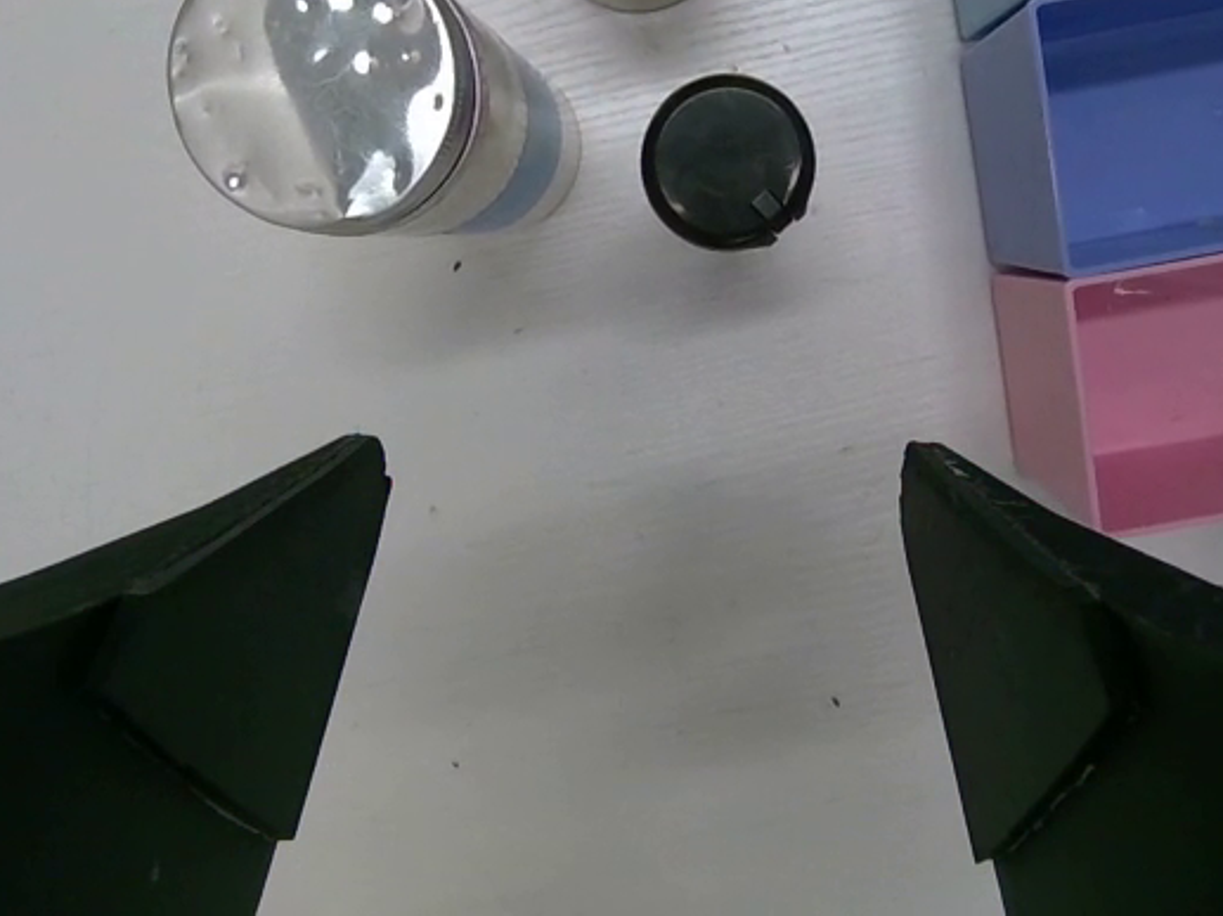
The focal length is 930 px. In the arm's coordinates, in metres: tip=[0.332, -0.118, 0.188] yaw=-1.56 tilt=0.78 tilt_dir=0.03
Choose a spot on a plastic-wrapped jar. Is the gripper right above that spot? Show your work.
Plastic-wrapped jar: pixel (344, 100)
Going straight down, the gripper lands at: (668, 350)
Error right in the image ≈ -0.056 m
Error up in the image ≈ 0.062 m
Image right, in the arm's axes = (cos(yaw), sin(yaw)) = (cos(-1.56), sin(-1.56)) = (0.011, -1.000)
Image up, in the arm's axes = (-sin(yaw), cos(yaw)) = (1.000, 0.011)
Move = error right * image right + error up * image up = -0.056 * (0.011, -1.000) + 0.062 * (1.000, 0.011) = (0.061, 0.057) m
Goal = tip + move = (0.332, -0.118) + (0.061, 0.057) = (0.393, -0.061) m
Length of the move = sqrt(0.061^2 + 0.057^2) = 0.083 m
Lined up (within 0.02 m)? 0.083 >= 0.02, so no
